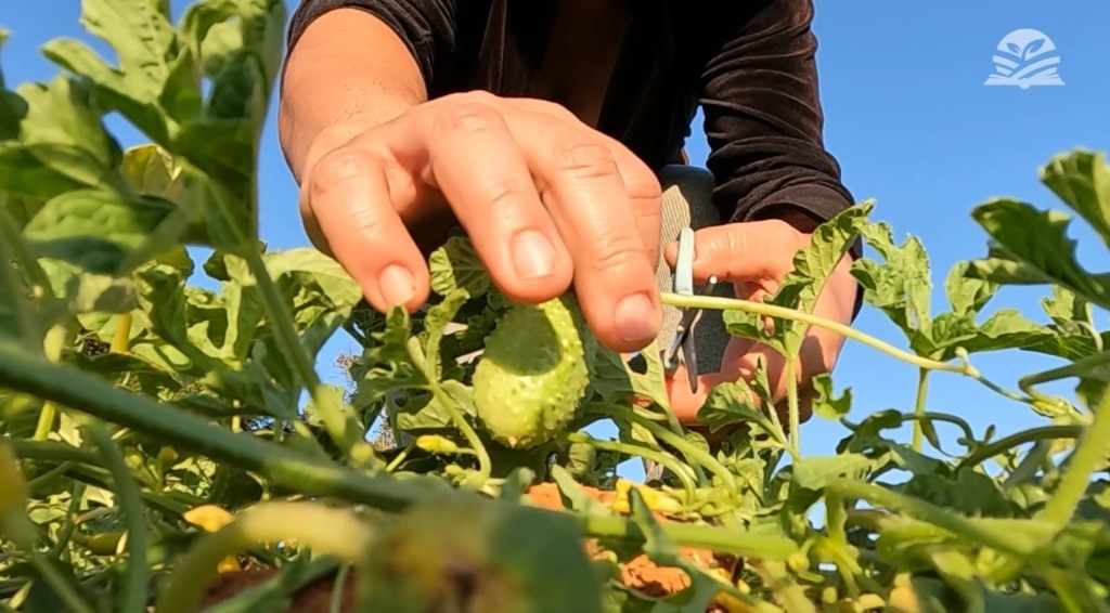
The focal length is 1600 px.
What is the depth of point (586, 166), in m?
0.46
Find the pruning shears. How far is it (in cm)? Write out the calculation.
Position in the image: (687, 313)
Endpoints: (689, 229), (691, 388)
Size in the image = √((691 − 689)² + (388 − 229)²) = 159 px
Actual size ≈ 6.3 cm
Depth = focal length × actual size ÷ size in the image = 1600 × 6.3 ÷ 159 = 63.4 cm
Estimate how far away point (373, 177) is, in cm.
48.5
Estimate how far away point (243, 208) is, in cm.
34.7
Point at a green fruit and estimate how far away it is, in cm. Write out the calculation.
Position in the image: (530, 375)
Endpoints: (511, 445), (552, 299)
Size in the image = √((552 − 511)² + (445 − 299)²) = 152 px
Actual size ≈ 4.4 cm
Depth = focal length × actual size ÷ size in the image = 1600 × 4.4 ÷ 152 = 46.3 cm
